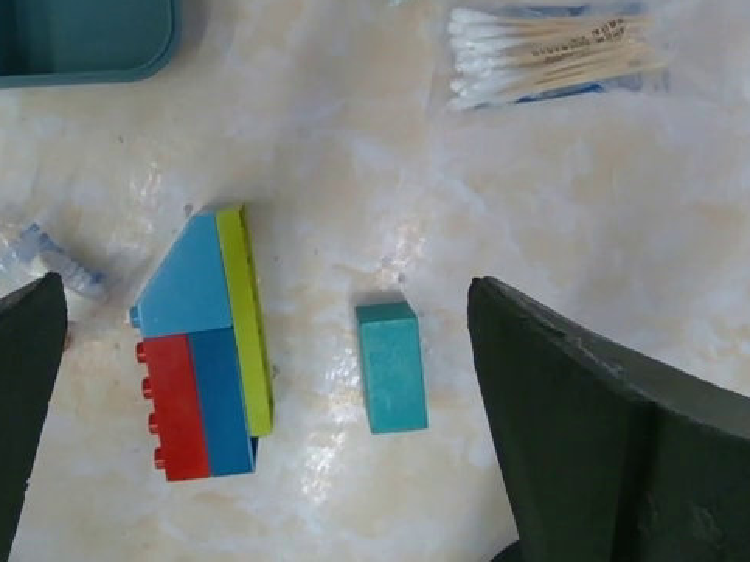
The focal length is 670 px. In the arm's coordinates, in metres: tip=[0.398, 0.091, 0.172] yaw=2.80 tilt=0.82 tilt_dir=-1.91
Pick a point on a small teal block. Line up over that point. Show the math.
Small teal block: pixel (385, 323)
Where the gripper would land: (274, 224)
Error right in the picture ≈ 0.048 m
Error up in the picture ≈ -0.040 m
Picture right, in the arm's axes = (cos(yaw), sin(yaw)) = (cos(2.80), sin(2.80)) = (-0.942, 0.335)
Picture up, in the arm's axes = (-sin(yaw), cos(yaw)) = (-0.335, -0.942)
Move = error right * picture right + error up * picture up = 0.048 * (-0.942, 0.335) + (-0.040) * (-0.335, -0.942) = (-0.032, 0.054) m
Goal = tip + move = (0.398, 0.091) + (-0.032, 0.054) = (0.366, 0.145) m
Distance to move = sqrt((-0.032)^2 + 0.054^2) = 0.063 m
Lined up already (within 0.02 m)? 0.063 >= 0.02, so no
